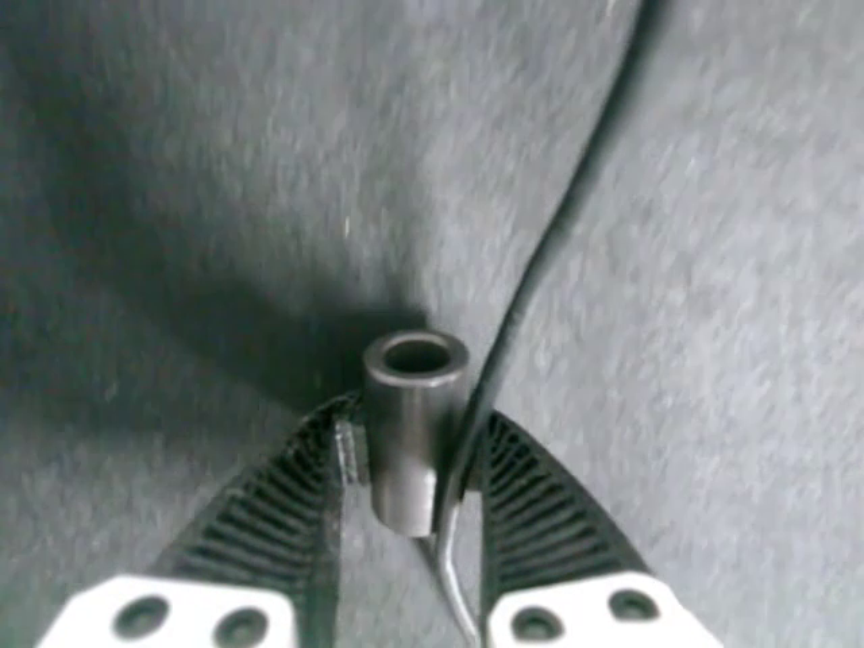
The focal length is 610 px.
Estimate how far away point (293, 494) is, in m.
0.096
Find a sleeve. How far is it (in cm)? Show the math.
Location: (407, 461)
Endpoints: (416, 330), (416, 537)
Span in the image = 537 - 330 = 207 px
Actual span ≈ 4.1 cm
Depth = focal length * actual span / span in the image = 610 * 4.1 / 207 = 12.1 cm
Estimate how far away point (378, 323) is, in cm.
12.7
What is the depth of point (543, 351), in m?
0.130
